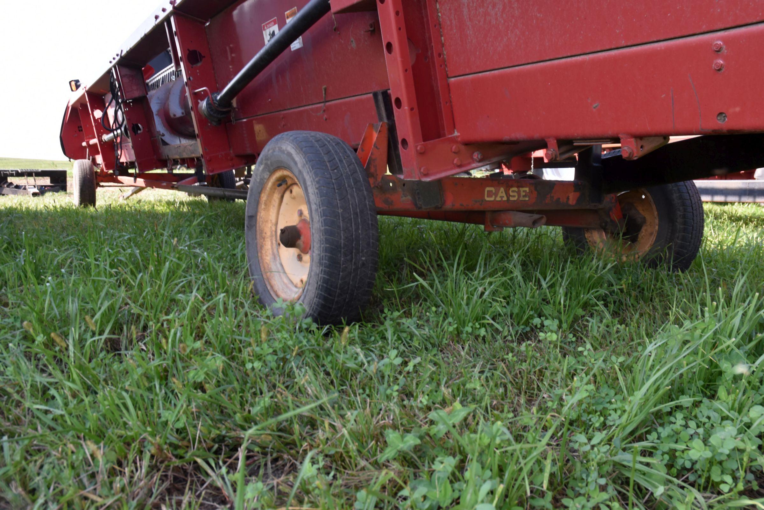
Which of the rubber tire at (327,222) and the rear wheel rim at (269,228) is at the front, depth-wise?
rubber tire
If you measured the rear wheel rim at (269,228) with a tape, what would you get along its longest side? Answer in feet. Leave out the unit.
1.5
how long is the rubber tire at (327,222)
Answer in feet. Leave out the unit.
1.9
